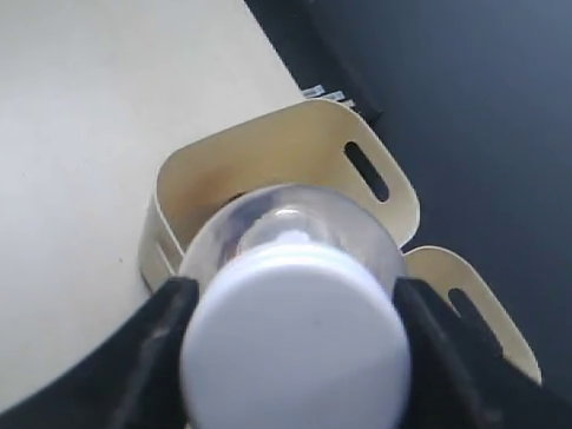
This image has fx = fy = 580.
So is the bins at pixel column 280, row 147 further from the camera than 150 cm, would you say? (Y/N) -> N.
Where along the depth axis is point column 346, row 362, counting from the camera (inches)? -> Estimated at 3.4 in.
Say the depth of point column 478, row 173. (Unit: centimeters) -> I'd say 96.9 cm.
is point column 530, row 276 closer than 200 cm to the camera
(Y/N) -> Y.
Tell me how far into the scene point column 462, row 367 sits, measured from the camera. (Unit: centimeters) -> 8.5 cm or so.
